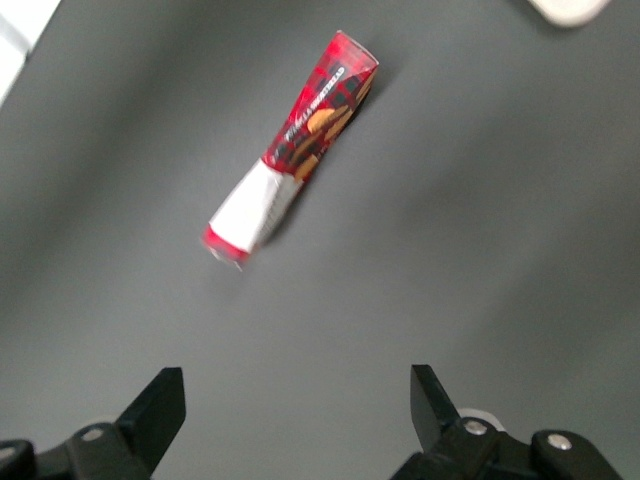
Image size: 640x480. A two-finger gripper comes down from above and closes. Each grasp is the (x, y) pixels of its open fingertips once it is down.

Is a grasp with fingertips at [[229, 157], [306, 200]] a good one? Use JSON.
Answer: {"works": true}

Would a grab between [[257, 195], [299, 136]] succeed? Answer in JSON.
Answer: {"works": false, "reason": "too_narrow"}

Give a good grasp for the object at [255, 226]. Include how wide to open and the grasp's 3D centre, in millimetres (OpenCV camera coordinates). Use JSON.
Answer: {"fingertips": [[255, 122], [312, 185]], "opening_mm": 71, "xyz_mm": [-33, -78, 334]}

